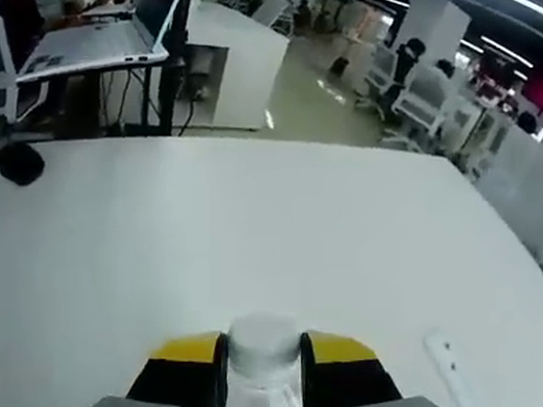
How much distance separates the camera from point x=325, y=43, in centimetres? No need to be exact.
440cm

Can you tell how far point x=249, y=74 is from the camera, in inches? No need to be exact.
71in

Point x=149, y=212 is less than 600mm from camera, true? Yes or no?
Yes

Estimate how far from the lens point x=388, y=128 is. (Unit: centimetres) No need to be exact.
305cm

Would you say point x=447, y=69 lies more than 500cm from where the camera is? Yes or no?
No

